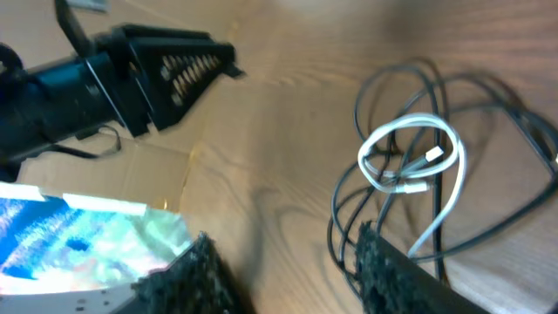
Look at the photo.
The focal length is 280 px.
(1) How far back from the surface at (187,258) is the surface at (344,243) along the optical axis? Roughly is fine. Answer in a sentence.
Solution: Subtracting the depth of the surface at (187,258) from that of the surface at (344,243) gives 239 millimeters.
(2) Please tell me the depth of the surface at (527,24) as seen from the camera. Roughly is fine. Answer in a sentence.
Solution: The image puts the surface at (527,24) at a depth of 216 millimeters.
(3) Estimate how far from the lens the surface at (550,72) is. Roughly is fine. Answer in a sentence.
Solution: The image puts the surface at (550,72) at a depth of 198 millimeters.
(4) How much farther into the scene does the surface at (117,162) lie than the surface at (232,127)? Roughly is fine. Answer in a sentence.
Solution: How much farther the surface at (117,162) is than the surface at (232,127) from the camera: 149 millimeters.
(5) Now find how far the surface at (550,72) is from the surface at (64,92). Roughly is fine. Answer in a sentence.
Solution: The 3D distance between the surface at (64,92) and the surface at (550,72) comes to 344 millimeters.
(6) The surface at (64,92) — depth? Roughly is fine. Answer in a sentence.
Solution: The camera's distance to the surface at (64,92) comes out to 200 millimeters.
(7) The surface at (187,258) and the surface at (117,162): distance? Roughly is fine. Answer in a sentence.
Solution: A string stretched from the surface at (187,258) to the surface at (117,162) would measure 904 millimeters.
